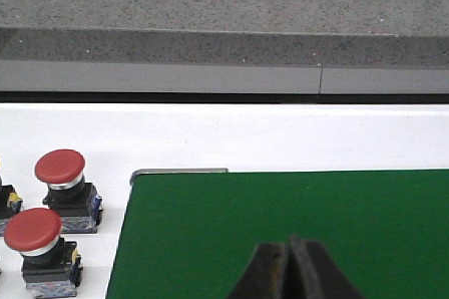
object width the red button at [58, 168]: 4 cm
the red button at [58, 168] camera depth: 40 cm
